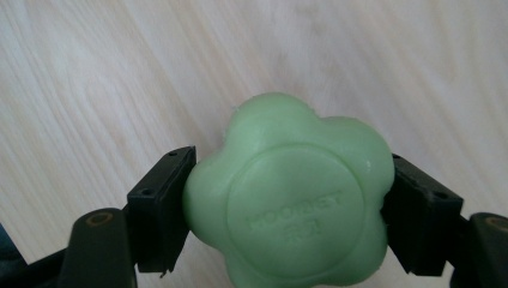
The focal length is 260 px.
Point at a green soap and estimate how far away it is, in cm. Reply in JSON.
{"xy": [284, 193], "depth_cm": 6.8}
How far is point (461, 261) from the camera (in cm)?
6.4
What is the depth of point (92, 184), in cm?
12.9
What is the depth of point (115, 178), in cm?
13.0
